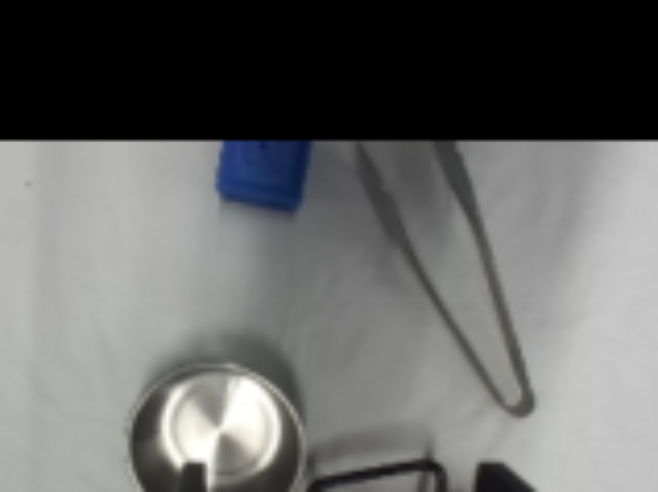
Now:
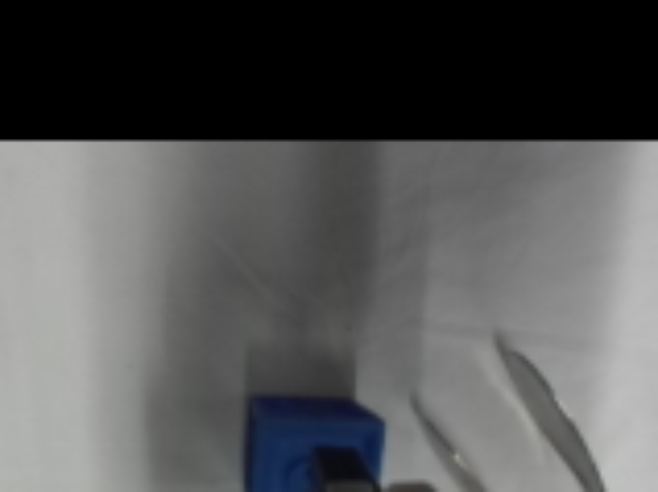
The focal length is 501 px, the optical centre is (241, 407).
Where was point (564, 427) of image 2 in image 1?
[461, 180]
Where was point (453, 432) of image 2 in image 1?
[378, 171]
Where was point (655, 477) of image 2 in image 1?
[524, 231]
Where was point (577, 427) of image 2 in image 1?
[471, 181]
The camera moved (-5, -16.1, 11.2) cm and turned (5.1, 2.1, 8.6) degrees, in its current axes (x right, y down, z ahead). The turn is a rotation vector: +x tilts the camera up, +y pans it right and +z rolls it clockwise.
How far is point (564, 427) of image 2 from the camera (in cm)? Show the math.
Same point in image 1: (461, 180)
Lens distortion: small
Without the rotation = (461, 180) rotated by (-5.1, -2.1, -8.6) degrees = (401, 207)
Disparity in y = 207 - 427 = -220 px
Pixels from centre = 207 - 407 = -200 px
Depth = (focal length × move down - pixels from centre × move ahead) / disparity = (501 × (-16.1) - (-200) × 11.2) / (-220) = (-8066.1 - (-2240)) / (-220) = -5826.1 / (-220) = 26.5 cm
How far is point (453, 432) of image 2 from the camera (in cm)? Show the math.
Same point in image 1: (378, 171)
Lens distortion: small
Without the rotation = (378, 171) rotated by (-5.1, -2.1, -8.6) degrees = (322, 209)
Disparity in y = 209 - 432 = -223 px
Pixels from centre = 209 - 407 = -198 px
Depth = (focal length × move down - pixels from centre × move ahead) / disparity = (501 × (-16.1) - (-198) × 11.2) / (-223) = (-8066.1 - (-2217.6)) / (-223) = -5848.5 / (-223) = 26.2 cm
